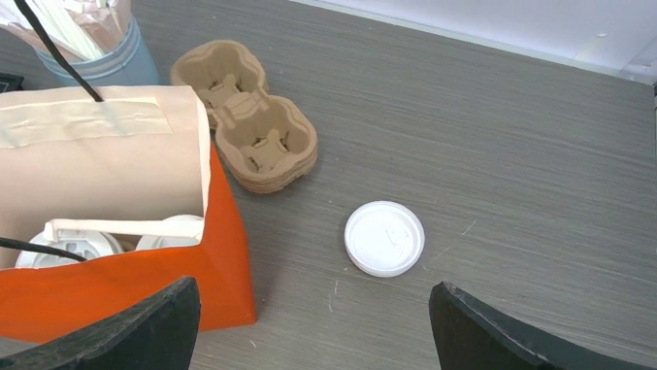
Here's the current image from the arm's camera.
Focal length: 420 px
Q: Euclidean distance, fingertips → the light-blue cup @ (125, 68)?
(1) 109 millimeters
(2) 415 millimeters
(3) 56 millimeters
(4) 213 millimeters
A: 2
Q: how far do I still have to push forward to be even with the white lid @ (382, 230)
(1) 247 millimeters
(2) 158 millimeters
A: 1
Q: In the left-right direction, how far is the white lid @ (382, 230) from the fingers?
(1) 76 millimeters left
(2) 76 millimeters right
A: 2
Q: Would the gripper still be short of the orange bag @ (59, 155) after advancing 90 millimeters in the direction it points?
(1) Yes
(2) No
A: 1
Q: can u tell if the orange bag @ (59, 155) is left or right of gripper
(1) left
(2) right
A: 1
